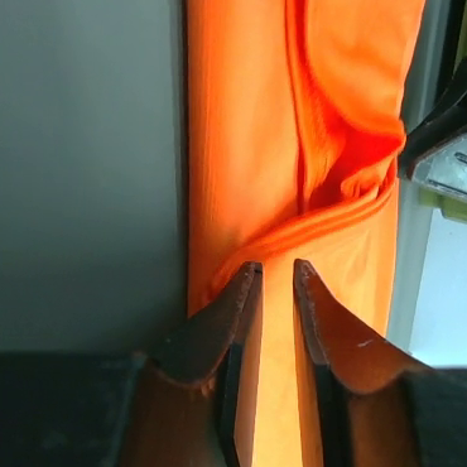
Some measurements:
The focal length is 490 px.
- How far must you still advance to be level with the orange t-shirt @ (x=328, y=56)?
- 5.5 centimeters
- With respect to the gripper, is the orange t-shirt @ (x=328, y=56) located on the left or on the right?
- right
